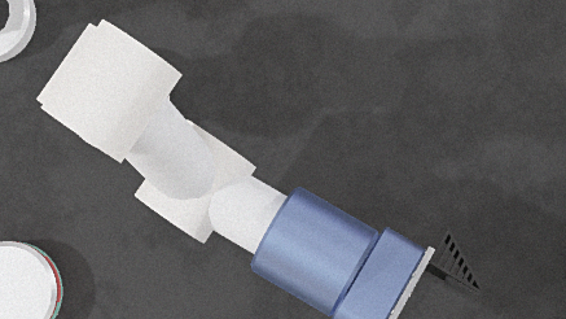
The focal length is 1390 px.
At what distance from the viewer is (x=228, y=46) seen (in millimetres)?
1195

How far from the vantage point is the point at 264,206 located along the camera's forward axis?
3.425 ft

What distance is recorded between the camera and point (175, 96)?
1193 millimetres

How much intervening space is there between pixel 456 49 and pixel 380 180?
5.09 inches

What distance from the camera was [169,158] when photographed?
0.975 m

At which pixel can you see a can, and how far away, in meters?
(9,292), 1.149 meters

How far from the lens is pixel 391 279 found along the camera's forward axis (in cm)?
103.6

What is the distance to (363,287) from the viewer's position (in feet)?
3.382

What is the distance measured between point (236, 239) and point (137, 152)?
13.7 centimetres

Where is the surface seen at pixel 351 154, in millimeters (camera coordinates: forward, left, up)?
(1186, -58, 4)

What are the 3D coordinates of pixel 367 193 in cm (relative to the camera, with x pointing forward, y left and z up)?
(118.3, -7.1, -2.9)

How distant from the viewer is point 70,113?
0.885 meters

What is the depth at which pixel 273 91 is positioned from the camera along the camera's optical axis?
119.1 centimetres
